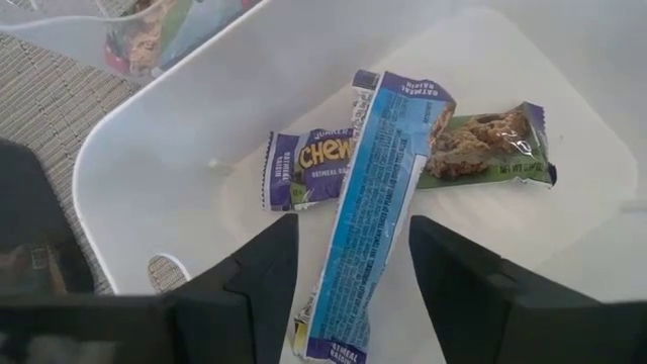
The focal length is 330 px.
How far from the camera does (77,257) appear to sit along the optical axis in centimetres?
18.2

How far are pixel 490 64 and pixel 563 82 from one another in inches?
1.34

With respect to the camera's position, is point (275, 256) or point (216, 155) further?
point (216, 155)

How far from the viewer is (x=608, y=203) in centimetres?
14.5

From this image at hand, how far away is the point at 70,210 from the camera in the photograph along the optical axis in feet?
0.636

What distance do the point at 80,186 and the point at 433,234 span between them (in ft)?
0.350

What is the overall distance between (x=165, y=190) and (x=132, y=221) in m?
0.023

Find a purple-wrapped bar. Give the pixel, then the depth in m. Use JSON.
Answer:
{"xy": [307, 166], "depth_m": 0.154}

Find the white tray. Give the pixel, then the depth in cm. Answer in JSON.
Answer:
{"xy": [152, 142], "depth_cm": 11.9}

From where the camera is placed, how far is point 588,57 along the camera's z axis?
0.142 meters

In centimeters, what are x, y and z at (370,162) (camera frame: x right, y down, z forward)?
(1.8, -0.8, 12.6)

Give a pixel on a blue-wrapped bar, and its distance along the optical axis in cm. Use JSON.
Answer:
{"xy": [369, 192], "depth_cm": 12.6}

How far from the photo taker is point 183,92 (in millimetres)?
109

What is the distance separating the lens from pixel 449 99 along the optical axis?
0.434 ft

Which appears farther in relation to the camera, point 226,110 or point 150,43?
point 150,43

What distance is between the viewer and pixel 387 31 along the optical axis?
0.152 meters

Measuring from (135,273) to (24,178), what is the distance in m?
0.139

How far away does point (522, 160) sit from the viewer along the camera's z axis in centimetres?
13.7

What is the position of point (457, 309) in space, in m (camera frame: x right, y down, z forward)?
(0.031, 0.030, 0.076)

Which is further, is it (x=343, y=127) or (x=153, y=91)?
(x=343, y=127)
